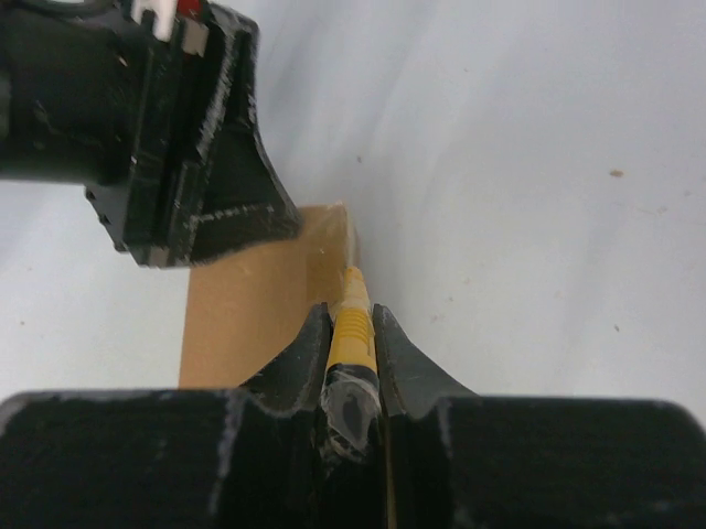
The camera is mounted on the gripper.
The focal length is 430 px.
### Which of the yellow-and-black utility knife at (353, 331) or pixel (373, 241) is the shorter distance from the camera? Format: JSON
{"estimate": "yellow-and-black utility knife at (353, 331)"}

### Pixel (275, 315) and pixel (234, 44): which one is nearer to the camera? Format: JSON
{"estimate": "pixel (234, 44)"}

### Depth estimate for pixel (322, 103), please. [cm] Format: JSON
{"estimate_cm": 33.3}

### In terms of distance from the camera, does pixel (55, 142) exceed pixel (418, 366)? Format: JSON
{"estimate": true}

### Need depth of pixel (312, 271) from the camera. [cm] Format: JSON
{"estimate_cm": 24.2}

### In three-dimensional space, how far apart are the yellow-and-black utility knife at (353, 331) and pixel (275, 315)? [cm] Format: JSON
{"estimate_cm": 13.5}

